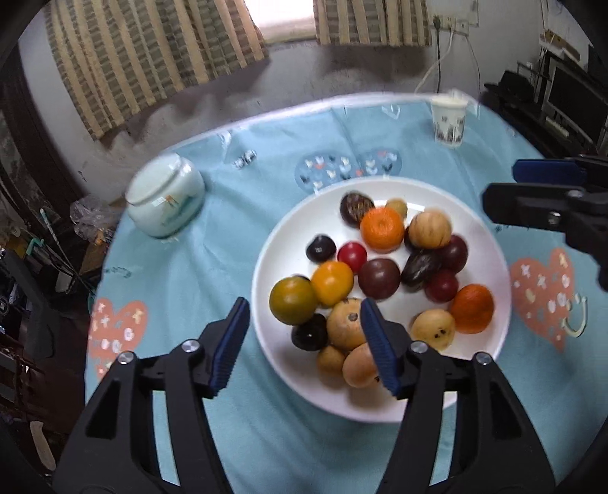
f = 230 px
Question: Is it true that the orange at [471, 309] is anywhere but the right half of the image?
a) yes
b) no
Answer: b

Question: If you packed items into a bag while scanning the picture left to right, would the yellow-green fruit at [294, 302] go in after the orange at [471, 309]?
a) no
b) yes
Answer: a

